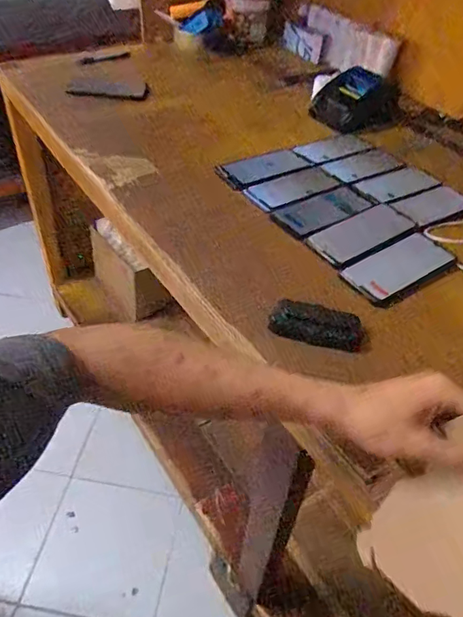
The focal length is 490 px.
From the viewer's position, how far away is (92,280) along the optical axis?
142.0cm

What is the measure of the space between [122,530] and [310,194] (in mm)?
890

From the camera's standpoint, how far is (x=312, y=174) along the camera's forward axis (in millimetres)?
862

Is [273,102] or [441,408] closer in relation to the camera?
[441,408]

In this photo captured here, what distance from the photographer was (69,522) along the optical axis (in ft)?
3.978

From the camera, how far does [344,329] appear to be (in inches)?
23.13

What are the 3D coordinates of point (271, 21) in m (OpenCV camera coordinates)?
(0.105, -0.747, 1.280)

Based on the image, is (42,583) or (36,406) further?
(42,583)

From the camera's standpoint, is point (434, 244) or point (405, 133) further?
point (405, 133)

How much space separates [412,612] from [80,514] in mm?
776

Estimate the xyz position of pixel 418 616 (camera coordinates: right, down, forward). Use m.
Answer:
(0.341, 0.563, 0.899)

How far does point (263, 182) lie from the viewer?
0.821 meters

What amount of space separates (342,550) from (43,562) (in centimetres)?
69.7

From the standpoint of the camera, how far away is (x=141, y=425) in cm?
128.2

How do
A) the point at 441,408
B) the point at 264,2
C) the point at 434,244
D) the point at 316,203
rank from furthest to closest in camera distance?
the point at 264,2, the point at 316,203, the point at 434,244, the point at 441,408

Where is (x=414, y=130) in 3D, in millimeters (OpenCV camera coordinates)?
(394, -384, 1061)

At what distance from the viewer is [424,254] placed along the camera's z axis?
701 mm

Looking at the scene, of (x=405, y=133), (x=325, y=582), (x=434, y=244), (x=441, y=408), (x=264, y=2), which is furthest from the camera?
(x=264, y=2)

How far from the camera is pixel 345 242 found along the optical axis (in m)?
0.739

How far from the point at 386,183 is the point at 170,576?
922mm

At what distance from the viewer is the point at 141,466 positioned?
4.113 ft

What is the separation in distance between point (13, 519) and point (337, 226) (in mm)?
1097

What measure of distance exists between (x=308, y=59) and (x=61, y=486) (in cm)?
132.7
